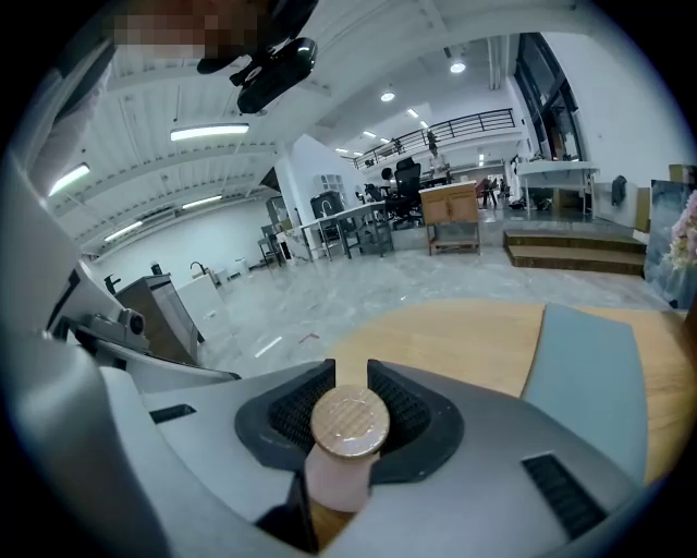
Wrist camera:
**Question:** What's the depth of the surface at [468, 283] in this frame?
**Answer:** It's roughly 109 cm from the lens.

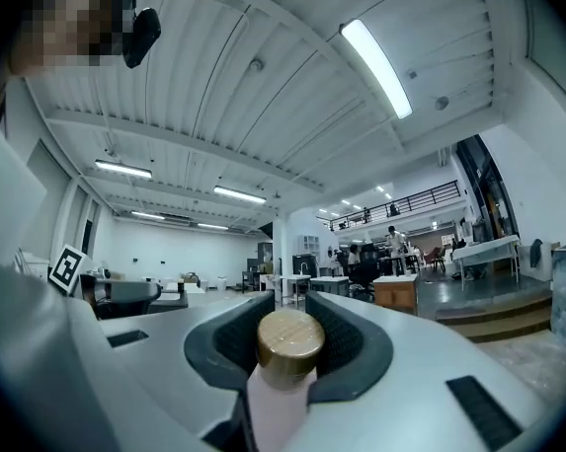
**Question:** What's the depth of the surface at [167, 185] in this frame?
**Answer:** It's roughly 309 cm from the lens.

